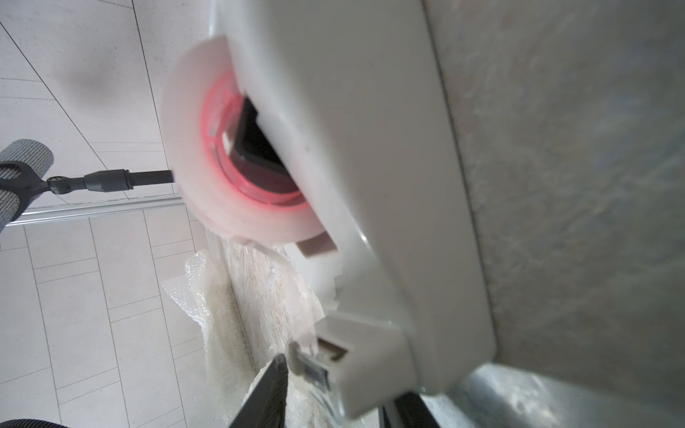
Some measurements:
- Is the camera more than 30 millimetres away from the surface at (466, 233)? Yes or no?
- yes
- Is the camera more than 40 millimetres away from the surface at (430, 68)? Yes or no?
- yes
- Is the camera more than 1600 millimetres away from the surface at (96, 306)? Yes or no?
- no
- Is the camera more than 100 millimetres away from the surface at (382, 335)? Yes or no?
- no
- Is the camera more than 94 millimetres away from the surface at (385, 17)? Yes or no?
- no
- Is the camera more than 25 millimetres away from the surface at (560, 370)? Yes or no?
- yes
